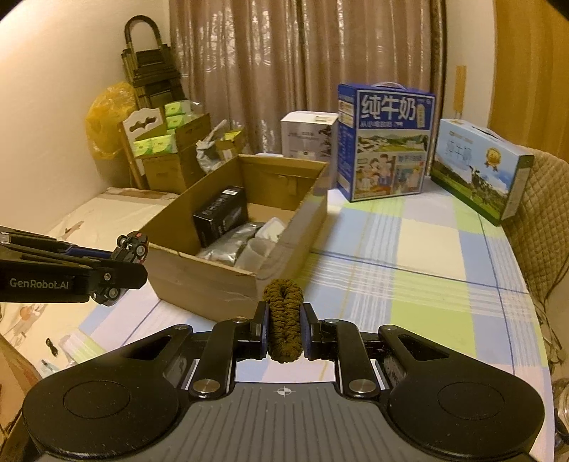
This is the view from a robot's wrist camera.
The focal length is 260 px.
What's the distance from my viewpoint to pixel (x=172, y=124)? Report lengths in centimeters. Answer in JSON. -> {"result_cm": 141.7}
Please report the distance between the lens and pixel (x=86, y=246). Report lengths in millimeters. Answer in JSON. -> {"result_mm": 1040}
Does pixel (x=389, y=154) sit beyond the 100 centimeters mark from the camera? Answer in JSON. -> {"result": false}
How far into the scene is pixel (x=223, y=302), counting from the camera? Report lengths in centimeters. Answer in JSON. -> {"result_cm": 33.7}
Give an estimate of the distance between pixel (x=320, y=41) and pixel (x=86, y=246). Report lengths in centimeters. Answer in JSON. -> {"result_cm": 173.0}
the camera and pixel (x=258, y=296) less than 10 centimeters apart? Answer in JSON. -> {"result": false}
